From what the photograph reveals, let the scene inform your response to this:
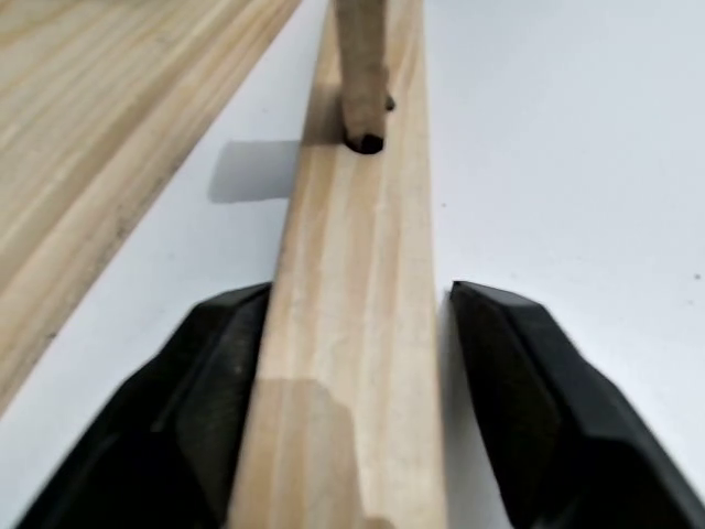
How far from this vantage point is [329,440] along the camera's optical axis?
0.062m

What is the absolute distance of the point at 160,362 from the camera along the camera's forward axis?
63 millimetres

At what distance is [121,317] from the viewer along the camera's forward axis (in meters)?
0.097

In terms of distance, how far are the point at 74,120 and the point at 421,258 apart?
0.125 meters

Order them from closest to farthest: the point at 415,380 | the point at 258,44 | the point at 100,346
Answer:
the point at 415,380 → the point at 100,346 → the point at 258,44

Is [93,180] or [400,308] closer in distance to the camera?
[400,308]

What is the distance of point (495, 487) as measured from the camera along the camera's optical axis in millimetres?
76

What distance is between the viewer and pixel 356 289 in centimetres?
7.7

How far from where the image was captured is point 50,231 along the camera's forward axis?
3.89 inches

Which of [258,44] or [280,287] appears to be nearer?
[280,287]

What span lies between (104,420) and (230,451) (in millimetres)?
23

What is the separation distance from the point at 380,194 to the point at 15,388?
11.2 centimetres

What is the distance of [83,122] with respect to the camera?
0.112 m

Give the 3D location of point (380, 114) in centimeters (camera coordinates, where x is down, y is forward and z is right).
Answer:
(-4.4, 8.7, 0.6)

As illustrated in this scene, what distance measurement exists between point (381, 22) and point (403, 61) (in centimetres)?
4.9

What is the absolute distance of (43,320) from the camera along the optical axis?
0.096 m

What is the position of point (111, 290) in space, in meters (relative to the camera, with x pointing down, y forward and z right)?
(0.002, 0.103, -0.075)
